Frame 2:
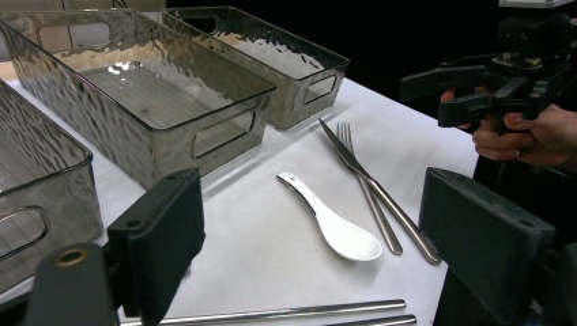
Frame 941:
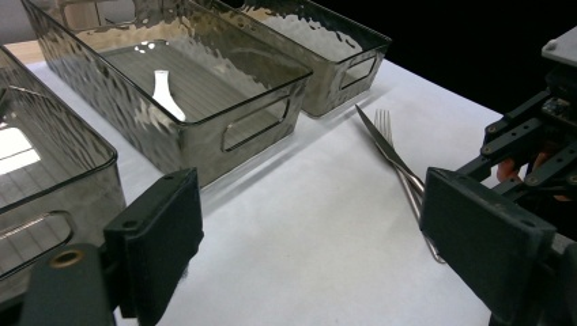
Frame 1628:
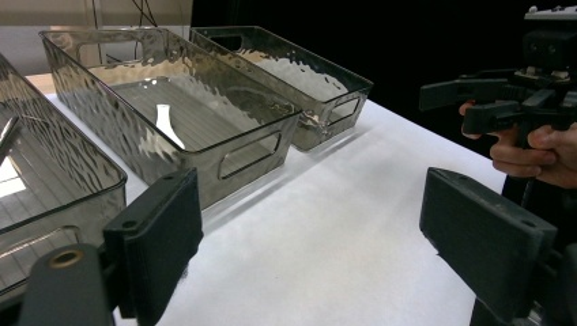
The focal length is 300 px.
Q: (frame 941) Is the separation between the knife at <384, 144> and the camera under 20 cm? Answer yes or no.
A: No
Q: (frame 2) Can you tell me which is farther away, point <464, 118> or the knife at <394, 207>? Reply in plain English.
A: the knife at <394, 207>
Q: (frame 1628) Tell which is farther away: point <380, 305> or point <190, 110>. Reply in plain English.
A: Point <190, 110>.
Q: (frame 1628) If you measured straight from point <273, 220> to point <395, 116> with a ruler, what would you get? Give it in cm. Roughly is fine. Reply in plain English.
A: Approximately 39 cm.
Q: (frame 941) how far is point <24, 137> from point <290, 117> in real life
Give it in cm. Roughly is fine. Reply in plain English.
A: Roughly 24 cm in a straight line.
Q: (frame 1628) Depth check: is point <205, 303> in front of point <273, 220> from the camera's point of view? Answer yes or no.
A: Yes
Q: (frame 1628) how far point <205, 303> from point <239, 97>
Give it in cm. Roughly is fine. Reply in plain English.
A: About 25 cm, straight-line.
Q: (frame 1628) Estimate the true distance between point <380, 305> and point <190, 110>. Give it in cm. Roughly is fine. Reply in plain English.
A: 33 cm or so.
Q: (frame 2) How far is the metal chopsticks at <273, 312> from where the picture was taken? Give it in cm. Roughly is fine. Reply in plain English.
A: 21 cm or so.
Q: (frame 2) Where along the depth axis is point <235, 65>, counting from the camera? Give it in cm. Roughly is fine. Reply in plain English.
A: It's roughly 34 cm from the lens.
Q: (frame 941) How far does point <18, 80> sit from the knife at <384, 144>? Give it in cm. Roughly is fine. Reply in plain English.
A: Straight line: 35 cm.
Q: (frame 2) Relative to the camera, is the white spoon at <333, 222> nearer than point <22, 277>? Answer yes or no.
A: No
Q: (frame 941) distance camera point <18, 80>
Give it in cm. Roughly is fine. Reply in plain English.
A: It's 23 cm away.
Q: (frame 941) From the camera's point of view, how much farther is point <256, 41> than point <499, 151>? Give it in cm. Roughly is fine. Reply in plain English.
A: It's 8 cm farther away.
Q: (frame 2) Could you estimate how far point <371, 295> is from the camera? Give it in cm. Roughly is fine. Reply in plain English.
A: 24 cm, roughly.
